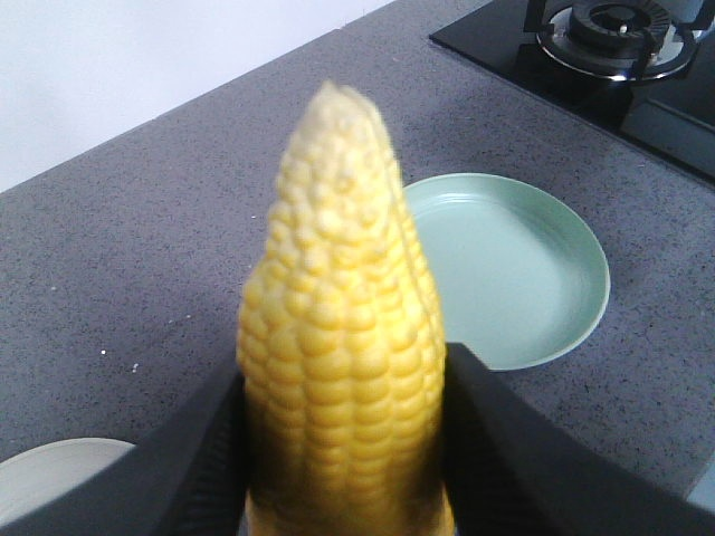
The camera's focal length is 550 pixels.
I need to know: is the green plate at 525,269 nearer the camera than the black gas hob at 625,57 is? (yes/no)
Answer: Yes.
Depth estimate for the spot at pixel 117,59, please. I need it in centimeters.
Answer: 55.2
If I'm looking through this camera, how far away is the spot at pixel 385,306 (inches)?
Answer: 3.4
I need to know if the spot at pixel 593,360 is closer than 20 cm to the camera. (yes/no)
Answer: No.
